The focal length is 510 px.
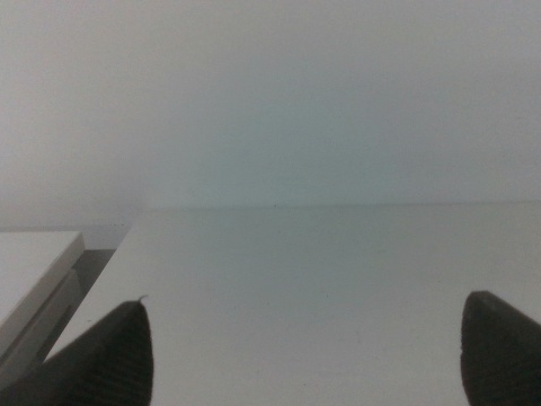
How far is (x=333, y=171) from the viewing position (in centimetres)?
63.2

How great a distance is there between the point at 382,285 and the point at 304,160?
0.210 metres

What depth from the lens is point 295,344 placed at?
40.6cm

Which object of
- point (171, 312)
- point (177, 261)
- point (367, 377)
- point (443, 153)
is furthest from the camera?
point (443, 153)

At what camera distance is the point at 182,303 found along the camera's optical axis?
0.469 metres

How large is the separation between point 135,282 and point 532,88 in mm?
486

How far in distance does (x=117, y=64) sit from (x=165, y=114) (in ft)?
0.244

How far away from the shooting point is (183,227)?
2.040 ft

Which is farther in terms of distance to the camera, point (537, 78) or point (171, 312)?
point (537, 78)

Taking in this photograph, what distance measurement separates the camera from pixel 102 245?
0.696 metres

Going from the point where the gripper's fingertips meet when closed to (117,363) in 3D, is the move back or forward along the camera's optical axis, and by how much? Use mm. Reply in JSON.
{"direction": "back", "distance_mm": 19}

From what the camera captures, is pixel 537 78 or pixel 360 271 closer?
pixel 360 271

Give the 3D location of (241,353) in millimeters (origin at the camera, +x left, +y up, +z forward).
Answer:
(22, -118, 401)

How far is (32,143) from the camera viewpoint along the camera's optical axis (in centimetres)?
63.8

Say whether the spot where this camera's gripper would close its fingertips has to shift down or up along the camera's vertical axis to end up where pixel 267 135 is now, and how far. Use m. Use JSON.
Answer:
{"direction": "up", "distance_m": 0.110}

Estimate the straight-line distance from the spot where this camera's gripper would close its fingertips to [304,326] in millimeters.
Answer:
318

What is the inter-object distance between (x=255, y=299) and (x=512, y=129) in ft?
1.222

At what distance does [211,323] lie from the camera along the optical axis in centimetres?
43.9

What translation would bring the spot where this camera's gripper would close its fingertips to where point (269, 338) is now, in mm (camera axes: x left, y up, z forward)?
(10, -81, 296)

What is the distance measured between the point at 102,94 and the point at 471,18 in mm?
425

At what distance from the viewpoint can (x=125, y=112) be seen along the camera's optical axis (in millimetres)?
616

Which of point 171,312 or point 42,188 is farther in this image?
point 42,188

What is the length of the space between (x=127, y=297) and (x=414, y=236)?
30.8 centimetres

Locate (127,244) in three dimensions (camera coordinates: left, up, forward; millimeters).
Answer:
(162, -47, 590)

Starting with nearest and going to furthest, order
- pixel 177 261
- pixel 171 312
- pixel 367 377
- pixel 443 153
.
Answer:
pixel 367 377, pixel 171 312, pixel 177 261, pixel 443 153

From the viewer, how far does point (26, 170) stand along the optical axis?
0.654m

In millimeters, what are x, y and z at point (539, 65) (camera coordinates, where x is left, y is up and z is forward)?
(-303, 154, 564)
